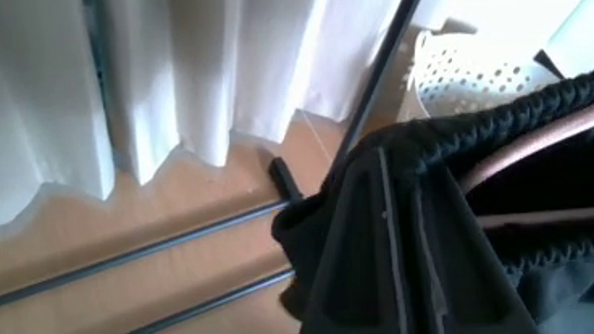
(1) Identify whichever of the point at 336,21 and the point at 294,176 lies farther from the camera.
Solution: the point at 294,176
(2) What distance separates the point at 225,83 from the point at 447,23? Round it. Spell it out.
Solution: forty-seven centimetres
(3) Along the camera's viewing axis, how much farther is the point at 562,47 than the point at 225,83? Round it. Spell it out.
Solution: twenty-seven centimetres
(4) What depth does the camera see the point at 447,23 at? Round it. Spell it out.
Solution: one hundred six centimetres
